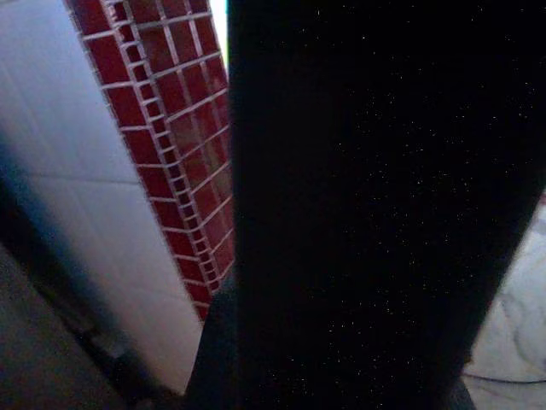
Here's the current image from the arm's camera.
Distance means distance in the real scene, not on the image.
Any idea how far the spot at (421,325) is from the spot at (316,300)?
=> 2.0 centimetres
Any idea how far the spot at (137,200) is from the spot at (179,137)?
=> 11.5 centimetres
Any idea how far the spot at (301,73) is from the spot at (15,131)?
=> 58.8 centimetres
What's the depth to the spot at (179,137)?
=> 39.7 centimetres
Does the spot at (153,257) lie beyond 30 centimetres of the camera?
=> yes
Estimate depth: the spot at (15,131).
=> 50.4 centimetres
